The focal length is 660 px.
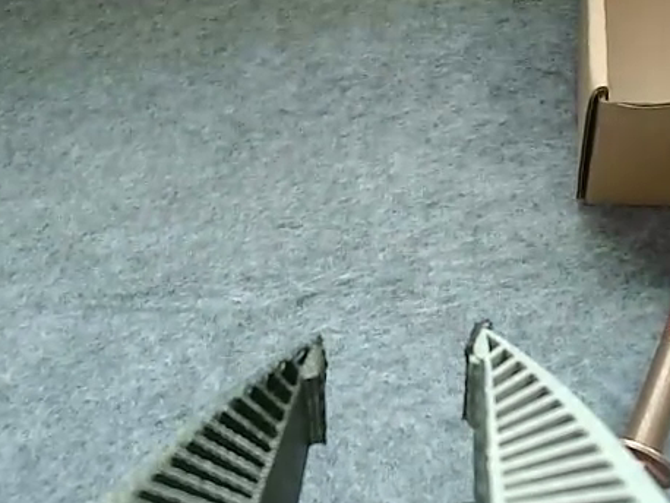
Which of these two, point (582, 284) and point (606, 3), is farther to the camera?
point (606, 3)

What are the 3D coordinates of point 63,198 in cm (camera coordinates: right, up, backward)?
(-11.7, 2.3, -29.1)

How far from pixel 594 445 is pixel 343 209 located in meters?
0.167

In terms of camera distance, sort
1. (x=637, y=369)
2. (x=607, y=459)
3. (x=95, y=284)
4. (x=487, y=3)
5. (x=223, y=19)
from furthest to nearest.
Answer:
(x=223, y=19), (x=487, y=3), (x=95, y=284), (x=637, y=369), (x=607, y=459)

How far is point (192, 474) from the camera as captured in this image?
96mm

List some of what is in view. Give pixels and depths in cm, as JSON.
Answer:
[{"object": "grey counter", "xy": [187, 125], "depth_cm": 30.0}]

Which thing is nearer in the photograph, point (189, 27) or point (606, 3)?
point (606, 3)

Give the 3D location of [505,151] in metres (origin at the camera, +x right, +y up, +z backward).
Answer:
(0.065, 0.038, -0.248)

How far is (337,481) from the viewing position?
0.192m

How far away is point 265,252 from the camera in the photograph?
248 millimetres

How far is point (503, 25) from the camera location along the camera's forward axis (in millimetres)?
289

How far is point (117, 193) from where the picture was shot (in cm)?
28.5

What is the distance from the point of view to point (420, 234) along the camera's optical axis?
0.236 metres

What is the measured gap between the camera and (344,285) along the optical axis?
0.758 ft

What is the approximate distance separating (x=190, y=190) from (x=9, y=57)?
0.550ft

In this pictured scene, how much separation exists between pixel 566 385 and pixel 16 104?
0.294 meters

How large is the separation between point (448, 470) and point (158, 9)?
0.288 metres

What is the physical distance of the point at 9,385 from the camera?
0.791ft
